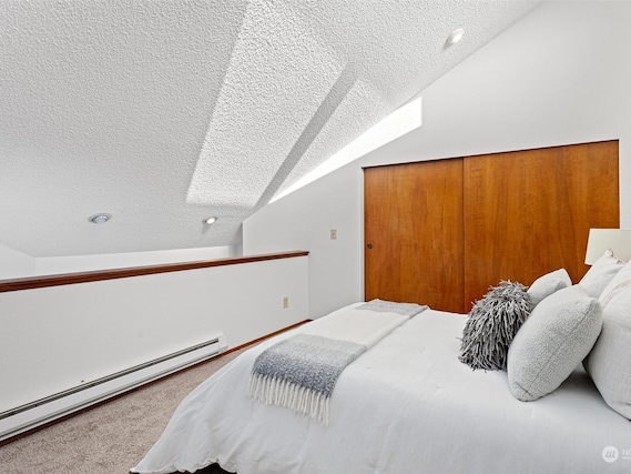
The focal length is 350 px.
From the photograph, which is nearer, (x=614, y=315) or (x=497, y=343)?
(x=614, y=315)

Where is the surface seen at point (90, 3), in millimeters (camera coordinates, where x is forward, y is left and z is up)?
(1401, 879, 913)

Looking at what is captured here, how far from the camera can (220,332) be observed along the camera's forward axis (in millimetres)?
2932

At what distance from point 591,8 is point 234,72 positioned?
2.77 metres

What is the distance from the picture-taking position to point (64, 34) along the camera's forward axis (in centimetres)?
148

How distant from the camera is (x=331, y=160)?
12.4ft

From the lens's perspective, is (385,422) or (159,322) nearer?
(385,422)

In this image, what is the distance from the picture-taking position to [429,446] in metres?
1.05

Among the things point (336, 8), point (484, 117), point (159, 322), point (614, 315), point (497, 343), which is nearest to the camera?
point (614, 315)

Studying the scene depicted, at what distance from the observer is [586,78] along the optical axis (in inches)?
102

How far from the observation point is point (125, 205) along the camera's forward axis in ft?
9.04

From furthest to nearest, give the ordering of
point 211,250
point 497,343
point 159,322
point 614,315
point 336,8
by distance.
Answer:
point 211,250 > point 159,322 > point 336,8 > point 497,343 > point 614,315

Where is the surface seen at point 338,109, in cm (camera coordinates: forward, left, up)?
(293, -20, 108)

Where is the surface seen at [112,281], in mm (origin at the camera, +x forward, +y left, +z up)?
(2256, 1280, -281)

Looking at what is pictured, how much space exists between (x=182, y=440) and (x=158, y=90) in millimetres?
1718

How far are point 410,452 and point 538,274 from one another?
7.67 feet

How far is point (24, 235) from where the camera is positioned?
271 centimetres

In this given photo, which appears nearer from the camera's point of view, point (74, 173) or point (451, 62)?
point (74, 173)

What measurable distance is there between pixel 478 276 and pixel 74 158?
3.13m

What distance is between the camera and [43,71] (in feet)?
5.20

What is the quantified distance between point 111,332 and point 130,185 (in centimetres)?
101

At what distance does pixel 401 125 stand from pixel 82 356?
124 inches

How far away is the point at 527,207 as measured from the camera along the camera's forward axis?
2.83 meters
